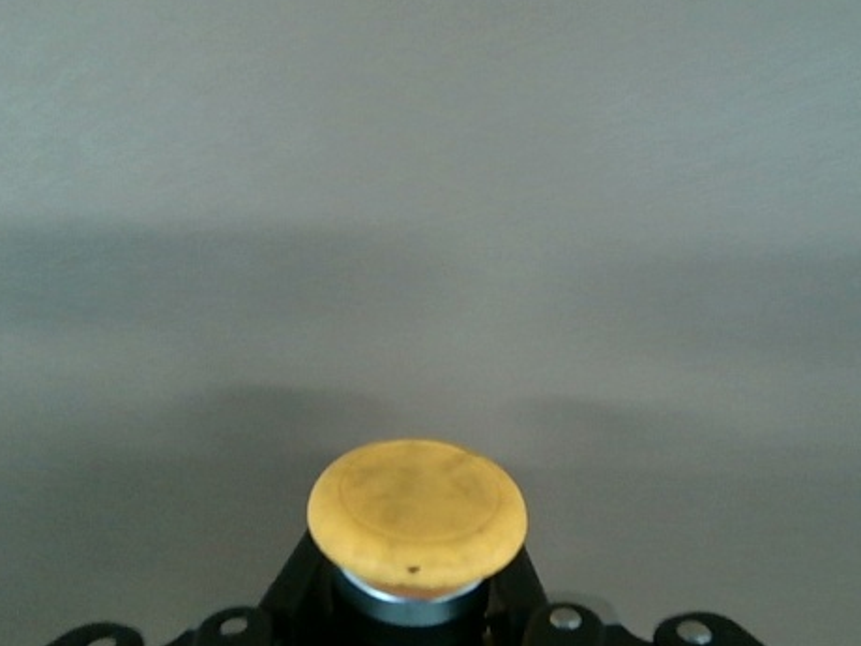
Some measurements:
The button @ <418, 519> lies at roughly 11.9 centimeters from the camera.
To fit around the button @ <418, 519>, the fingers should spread 3.8 centimeters.
